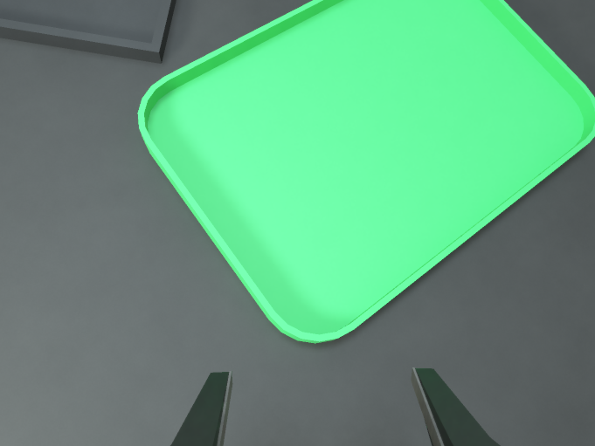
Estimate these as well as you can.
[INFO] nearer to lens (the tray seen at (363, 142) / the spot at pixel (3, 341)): The spot at pixel (3, 341).
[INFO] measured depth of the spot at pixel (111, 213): 300 millimeters.
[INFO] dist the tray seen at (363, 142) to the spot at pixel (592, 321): 198 millimeters.
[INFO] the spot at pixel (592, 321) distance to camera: 318 millimeters.
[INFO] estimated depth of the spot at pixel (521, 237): 331 millimeters.
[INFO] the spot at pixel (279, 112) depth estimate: 335 millimeters.
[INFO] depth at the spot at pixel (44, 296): 280 millimeters.
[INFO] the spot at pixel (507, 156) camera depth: 347 millimeters.
